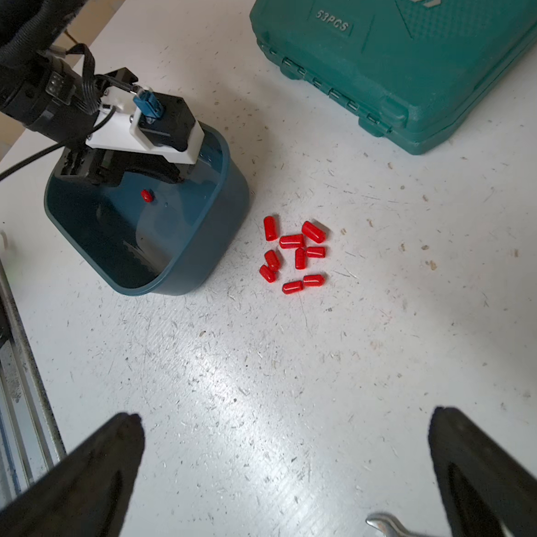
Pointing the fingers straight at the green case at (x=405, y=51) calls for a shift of 0.097 meters right and 0.114 meters up.
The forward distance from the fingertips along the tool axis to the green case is 0.222 meters.
